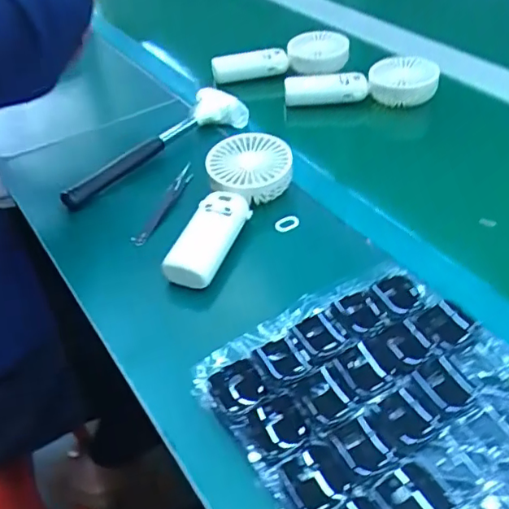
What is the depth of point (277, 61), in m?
0.742
